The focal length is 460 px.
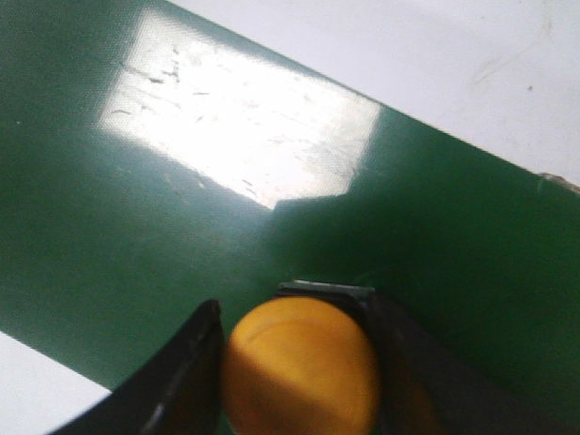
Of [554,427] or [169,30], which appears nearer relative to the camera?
[554,427]

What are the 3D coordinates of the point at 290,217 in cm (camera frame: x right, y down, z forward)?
(0.0, 0.0, 18.0)

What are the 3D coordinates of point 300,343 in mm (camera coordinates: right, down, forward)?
(2, 26, 97)

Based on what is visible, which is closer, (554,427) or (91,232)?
(554,427)

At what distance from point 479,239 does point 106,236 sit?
145mm

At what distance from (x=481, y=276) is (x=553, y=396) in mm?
51

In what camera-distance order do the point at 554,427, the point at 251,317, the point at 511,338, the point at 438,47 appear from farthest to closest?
the point at 438,47
the point at 511,338
the point at 251,317
the point at 554,427

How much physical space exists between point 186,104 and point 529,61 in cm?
18.2

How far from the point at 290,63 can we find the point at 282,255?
75mm

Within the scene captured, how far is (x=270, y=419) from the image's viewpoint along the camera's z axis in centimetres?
9.3

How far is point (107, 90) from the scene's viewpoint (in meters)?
0.186

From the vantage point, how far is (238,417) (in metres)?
0.096

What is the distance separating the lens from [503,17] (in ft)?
0.808

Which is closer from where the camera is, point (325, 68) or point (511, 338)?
point (511, 338)

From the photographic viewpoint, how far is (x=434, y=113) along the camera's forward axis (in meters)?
0.245

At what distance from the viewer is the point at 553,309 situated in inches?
6.82

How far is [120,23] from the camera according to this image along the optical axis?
18.6 cm

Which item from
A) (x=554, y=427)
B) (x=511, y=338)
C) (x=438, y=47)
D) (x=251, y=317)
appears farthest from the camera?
(x=438, y=47)

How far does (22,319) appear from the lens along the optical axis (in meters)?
0.189

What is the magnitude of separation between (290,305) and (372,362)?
22 millimetres

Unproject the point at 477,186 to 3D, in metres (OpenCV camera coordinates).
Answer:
(0.071, -0.012, 0.175)

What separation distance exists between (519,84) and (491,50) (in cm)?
2.4

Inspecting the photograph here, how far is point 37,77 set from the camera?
189 millimetres
